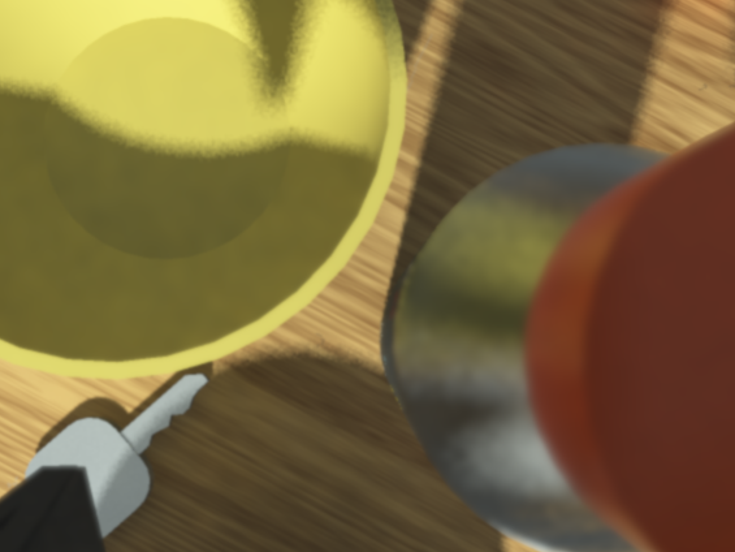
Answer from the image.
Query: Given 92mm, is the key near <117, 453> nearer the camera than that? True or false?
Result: false
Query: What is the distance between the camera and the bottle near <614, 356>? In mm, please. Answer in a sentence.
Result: The z-distance from the camera to the bottle near <614, 356> is 36mm.
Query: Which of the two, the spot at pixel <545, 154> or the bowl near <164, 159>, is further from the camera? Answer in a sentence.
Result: Between the bowl near <164, 159> and the spot at pixel <545, 154>, the one that lies farther from the camera is the bowl near <164, 159>.
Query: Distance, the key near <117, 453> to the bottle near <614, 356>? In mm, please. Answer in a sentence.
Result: As the crow flies, the key near <117, 453> to the bottle near <614, 356> is 138mm.
